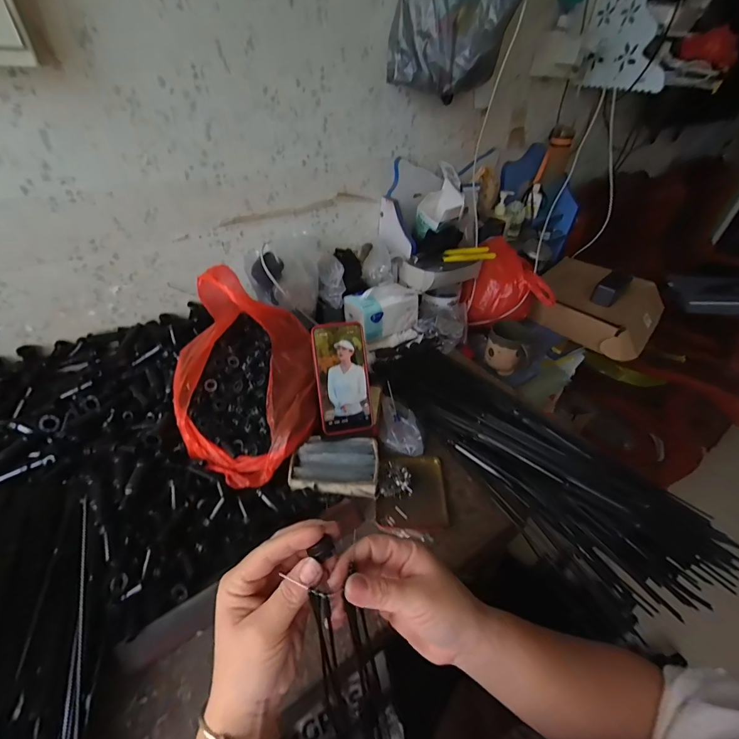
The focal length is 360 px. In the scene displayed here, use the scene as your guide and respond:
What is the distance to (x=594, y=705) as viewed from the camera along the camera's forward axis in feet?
0.858

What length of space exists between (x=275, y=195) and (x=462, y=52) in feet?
1.416

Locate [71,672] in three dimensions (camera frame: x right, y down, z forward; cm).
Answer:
(-27.9, 28.5, 33.7)

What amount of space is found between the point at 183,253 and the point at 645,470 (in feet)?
5.578

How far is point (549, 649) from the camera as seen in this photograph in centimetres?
27.7

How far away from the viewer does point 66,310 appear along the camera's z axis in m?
0.630

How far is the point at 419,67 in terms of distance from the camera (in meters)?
0.678

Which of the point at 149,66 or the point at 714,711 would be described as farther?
the point at 149,66

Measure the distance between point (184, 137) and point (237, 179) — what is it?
101mm

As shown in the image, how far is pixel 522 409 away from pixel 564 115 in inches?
39.12

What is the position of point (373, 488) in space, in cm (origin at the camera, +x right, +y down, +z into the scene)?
(0.7, 17.3, 51.8)

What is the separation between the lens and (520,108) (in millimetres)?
1035

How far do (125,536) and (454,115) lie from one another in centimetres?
104.8

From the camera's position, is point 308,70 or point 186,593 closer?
point 186,593

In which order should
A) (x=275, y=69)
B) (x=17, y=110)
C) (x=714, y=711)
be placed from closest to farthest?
(x=714, y=711) < (x=17, y=110) < (x=275, y=69)

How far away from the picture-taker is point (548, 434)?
1.947 feet

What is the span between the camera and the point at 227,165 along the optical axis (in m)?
0.649

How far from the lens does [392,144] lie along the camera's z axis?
82.5 cm

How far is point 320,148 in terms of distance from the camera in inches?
28.76

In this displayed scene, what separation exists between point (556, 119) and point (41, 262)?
1.351 meters

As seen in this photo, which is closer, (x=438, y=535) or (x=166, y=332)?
(x=438, y=535)

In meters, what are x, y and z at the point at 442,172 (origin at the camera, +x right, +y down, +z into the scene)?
(0.187, -0.502, 0.920)

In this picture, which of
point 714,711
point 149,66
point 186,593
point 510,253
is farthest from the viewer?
point 510,253
